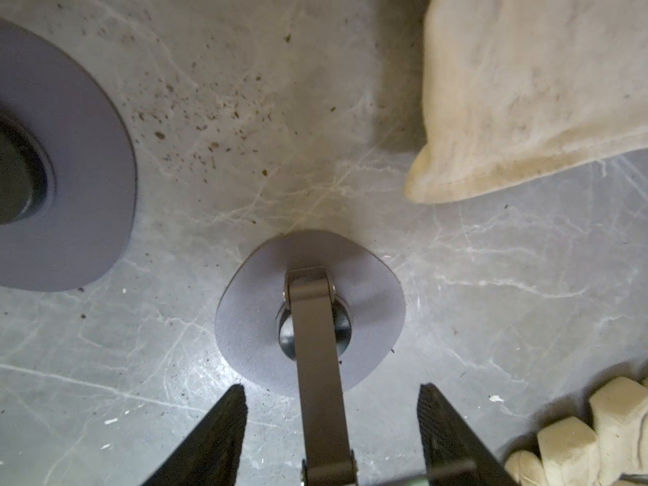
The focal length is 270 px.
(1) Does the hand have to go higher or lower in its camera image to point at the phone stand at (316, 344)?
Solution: up
